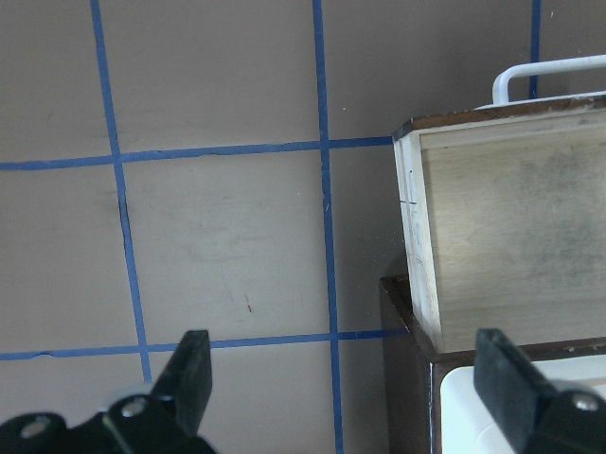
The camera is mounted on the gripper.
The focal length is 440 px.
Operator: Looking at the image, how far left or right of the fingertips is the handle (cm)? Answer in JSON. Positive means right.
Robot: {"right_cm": 21}
